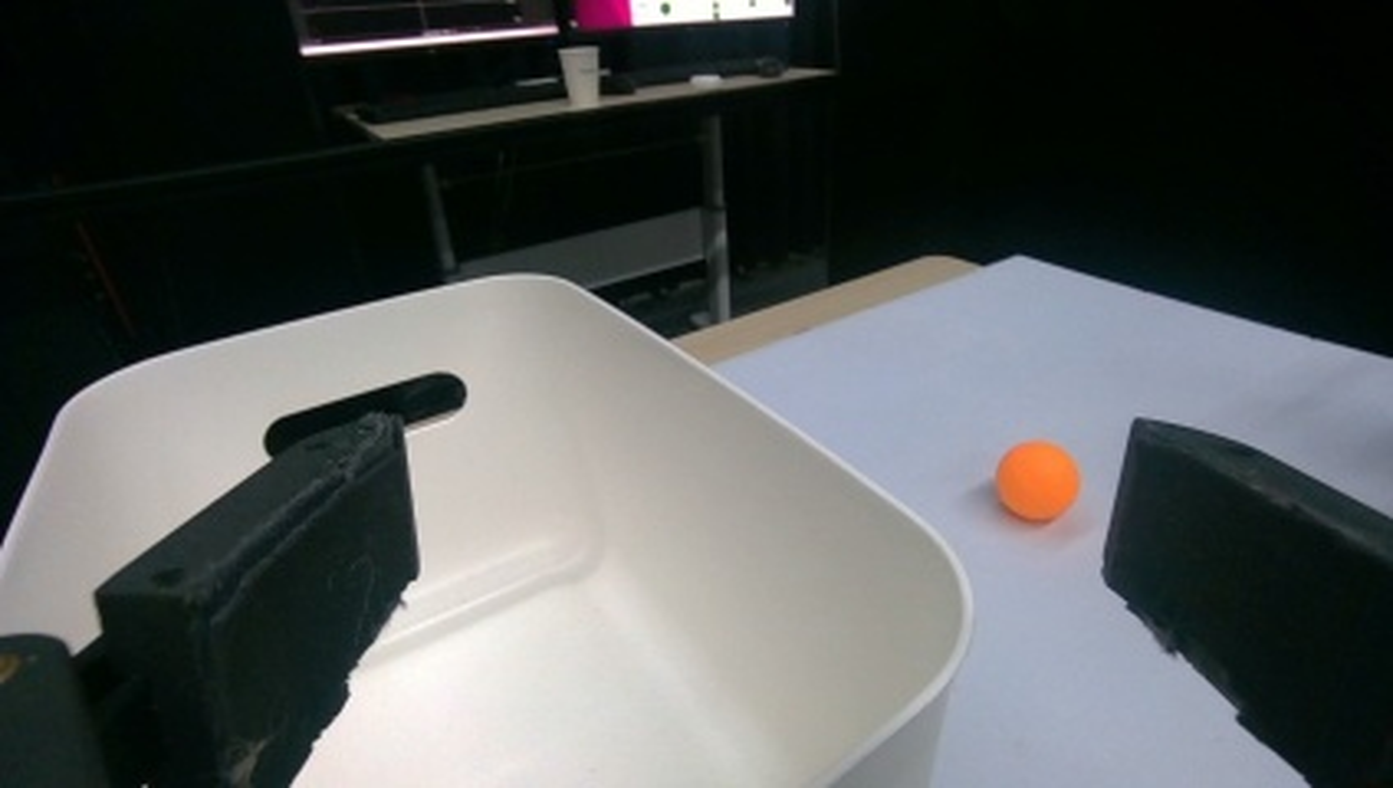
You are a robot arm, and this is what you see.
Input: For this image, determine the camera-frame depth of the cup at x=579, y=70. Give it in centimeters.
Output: 148.9cm
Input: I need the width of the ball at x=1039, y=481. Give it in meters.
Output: 0.043m
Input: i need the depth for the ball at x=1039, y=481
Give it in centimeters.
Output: 35.9cm
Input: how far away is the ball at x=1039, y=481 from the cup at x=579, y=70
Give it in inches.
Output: 55.3in
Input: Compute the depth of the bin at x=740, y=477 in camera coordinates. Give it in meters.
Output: 0.224m
